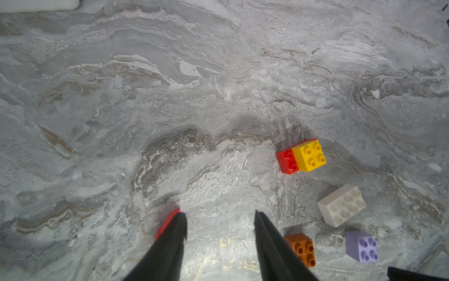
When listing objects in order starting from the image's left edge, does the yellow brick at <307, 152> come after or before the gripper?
after
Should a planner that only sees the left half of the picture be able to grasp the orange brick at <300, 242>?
no
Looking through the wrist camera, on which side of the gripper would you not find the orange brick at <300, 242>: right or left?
left
